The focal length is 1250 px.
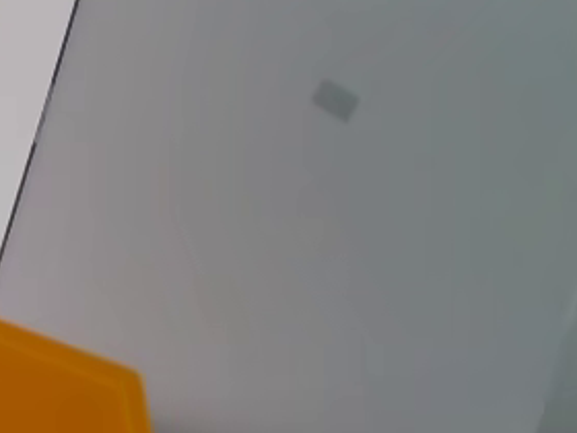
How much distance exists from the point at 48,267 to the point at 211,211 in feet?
0.407

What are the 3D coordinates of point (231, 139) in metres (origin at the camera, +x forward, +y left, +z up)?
(0.881, 0.039, 0.054)

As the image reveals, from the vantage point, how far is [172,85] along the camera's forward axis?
2.908 ft

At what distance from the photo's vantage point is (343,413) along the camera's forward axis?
870 millimetres

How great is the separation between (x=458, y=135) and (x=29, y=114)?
0.963 ft

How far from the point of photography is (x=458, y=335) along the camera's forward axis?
0.855 metres

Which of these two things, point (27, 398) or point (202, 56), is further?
point (202, 56)

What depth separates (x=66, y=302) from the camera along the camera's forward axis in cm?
90.9

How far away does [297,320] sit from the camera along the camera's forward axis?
875mm

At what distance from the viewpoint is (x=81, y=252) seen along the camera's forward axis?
35.64 inches

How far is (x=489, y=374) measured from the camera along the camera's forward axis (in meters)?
0.852

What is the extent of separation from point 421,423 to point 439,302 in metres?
0.084

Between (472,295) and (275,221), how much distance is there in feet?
0.481

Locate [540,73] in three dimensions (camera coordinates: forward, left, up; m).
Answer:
(0.837, -0.171, 0.097)

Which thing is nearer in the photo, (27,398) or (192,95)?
(27,398)

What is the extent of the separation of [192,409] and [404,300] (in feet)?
0.551

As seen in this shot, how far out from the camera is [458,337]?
2.805 feet

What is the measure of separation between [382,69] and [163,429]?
295mm

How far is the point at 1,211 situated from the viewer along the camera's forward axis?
0.889m

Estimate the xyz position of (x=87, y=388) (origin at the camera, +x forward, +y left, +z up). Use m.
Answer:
(0.546, 0.084, -0.073)
